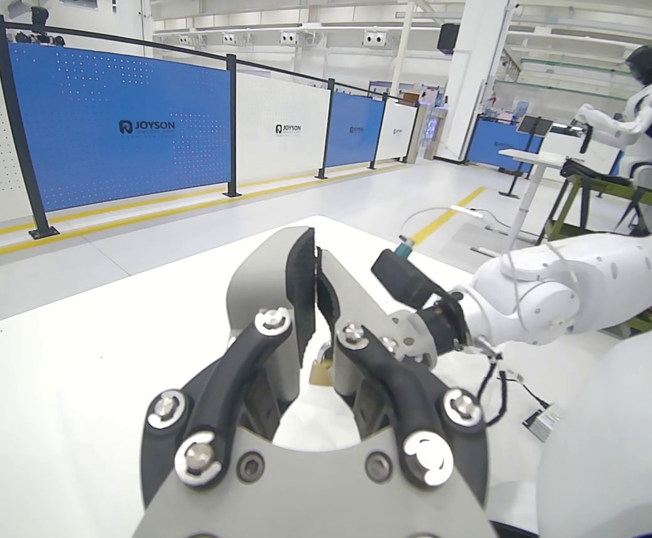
How far into the scene is pixel <321, 97>, counting from the camera?
=> 323cm
How far into the scene is pixel <272, 131>, counting from the camera?
=> 290cm
How far into the scene is pixel <21, 477>, counting from the camera?
=> 26cm
